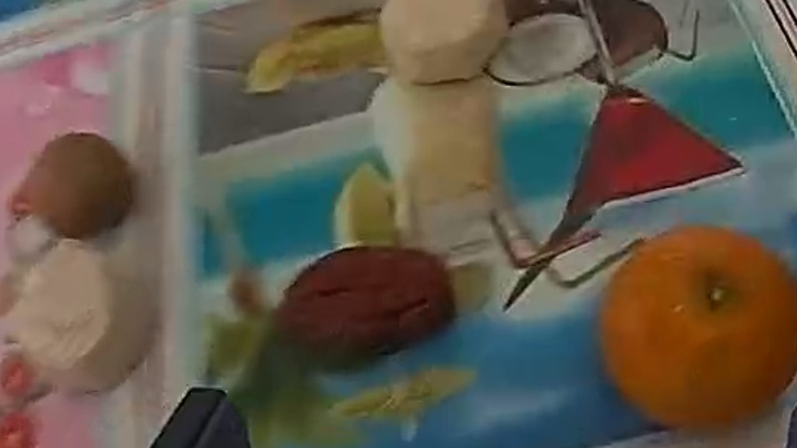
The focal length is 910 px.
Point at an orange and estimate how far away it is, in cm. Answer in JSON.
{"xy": [700, 320], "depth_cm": 13.0}
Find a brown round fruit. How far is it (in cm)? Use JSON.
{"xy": [355, 306], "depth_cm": 15.0}
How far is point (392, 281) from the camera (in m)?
0.153
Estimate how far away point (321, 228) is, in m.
0.176
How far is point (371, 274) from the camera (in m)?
0.154
